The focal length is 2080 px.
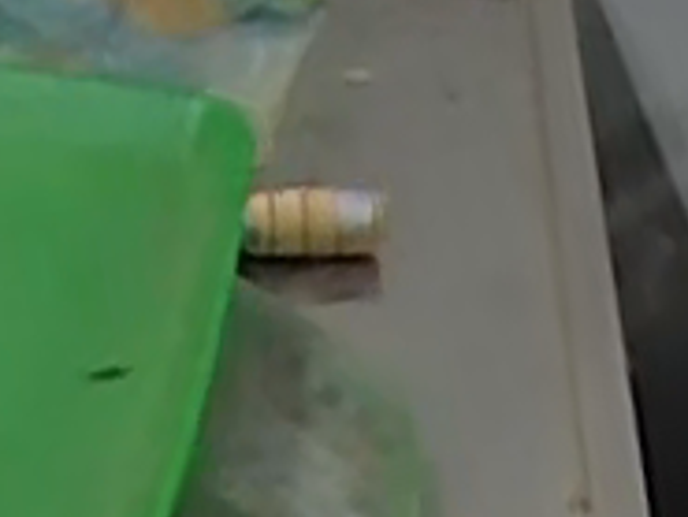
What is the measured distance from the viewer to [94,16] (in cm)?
83.7

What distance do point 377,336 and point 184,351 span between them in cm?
22.3

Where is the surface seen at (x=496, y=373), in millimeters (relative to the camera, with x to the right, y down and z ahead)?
(62, 47, 855)

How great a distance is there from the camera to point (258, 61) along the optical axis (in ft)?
2.825

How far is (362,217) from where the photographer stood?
0.826 metres

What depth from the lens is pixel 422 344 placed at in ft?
2.780

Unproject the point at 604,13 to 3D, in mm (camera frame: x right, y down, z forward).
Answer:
(135, -128, 1101)

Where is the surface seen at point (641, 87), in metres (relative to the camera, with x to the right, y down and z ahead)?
(0.157, -0.091, 1.124)

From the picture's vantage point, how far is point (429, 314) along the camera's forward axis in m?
0.849

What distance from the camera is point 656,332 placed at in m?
1.214

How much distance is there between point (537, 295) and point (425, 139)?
0.105 meters

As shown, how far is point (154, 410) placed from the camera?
1.957ft

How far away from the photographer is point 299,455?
64.3 centimetres

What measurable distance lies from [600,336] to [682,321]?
13.92 inches

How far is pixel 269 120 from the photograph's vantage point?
86.5 cm

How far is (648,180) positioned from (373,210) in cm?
37.6
